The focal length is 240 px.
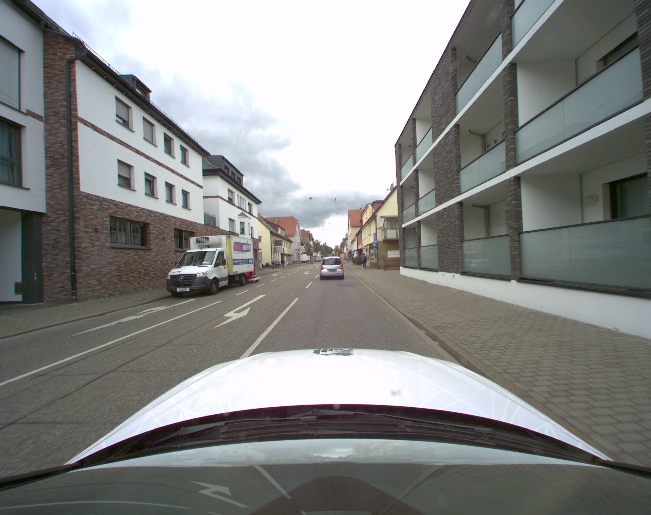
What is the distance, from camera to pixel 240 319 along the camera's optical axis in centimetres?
646

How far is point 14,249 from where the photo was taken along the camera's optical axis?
941cm

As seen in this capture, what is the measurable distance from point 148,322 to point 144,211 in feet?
29.0

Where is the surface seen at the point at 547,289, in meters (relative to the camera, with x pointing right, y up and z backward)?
(4.85, -0.73, -5.44)

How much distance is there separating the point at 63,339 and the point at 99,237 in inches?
257

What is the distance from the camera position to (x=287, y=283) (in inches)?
624

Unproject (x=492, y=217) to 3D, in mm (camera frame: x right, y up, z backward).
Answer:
(6553, 1533, -9840)

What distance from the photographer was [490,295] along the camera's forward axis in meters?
7.49

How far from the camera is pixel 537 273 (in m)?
5.89

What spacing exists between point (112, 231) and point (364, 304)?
12.0m

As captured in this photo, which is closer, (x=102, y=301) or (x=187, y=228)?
(x=102, y=301)

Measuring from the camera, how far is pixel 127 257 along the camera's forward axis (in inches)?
461

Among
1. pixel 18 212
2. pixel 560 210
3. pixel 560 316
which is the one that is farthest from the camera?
pixel 18 212

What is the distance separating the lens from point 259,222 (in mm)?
40792

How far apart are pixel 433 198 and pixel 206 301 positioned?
1131 cm

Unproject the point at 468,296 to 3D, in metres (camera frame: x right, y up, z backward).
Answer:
(4.53, -1.29, -7.95)

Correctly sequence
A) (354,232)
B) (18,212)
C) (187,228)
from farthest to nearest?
(354,232) > (187,228) > (18,212)

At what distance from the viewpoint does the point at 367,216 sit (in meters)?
35.3

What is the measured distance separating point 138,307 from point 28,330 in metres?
3.13

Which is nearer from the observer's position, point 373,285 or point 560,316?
point 560,316

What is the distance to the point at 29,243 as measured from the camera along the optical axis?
9398mm

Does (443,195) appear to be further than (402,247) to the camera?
No

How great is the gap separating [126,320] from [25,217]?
6884 mm
